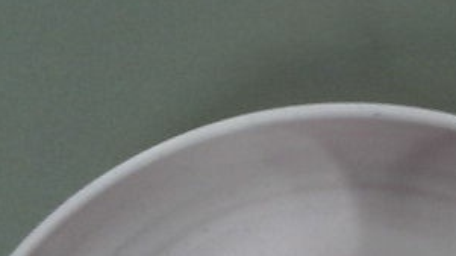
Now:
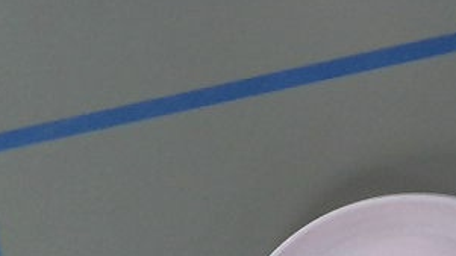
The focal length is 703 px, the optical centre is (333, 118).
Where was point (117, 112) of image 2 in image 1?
out of view
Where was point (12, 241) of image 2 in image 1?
out of view
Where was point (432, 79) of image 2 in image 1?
out of view
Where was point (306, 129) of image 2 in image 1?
out of view
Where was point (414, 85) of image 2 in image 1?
out of view
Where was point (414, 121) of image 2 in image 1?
out of view
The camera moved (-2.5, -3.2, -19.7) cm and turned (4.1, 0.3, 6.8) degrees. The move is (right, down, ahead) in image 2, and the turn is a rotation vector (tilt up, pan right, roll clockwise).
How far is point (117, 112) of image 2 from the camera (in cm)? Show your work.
Same point in image 1: out of view, so can't triangulate
Depth by eye ≈ 38.4 cm
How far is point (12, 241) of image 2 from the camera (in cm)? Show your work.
Same point in image 1: out of view, so can't triangulate
Depth by eye ≈ 38.7 cm
